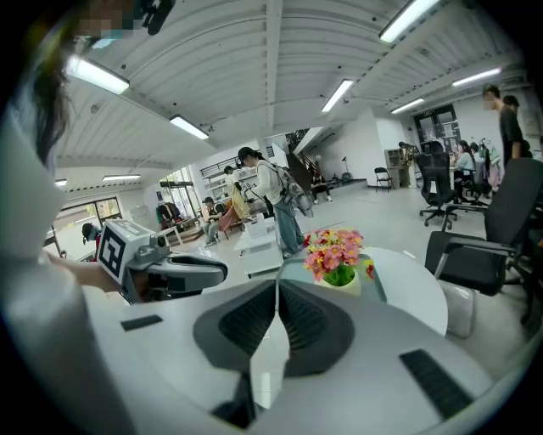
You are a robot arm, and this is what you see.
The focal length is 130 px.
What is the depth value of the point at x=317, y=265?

Estimated at 0.25 metres.

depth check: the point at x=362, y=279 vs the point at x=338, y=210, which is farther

The point at x=338, y=210, I'd say.

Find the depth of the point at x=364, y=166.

That's 4.27 metres.

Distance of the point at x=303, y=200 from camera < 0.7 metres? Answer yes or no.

No

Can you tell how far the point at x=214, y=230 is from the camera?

The point at x=214, y=230 sits about 2.98 metres away.

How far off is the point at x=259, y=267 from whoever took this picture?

I'd estimate 1.46 metres.

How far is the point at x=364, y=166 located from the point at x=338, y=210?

roughly 2.88 metres

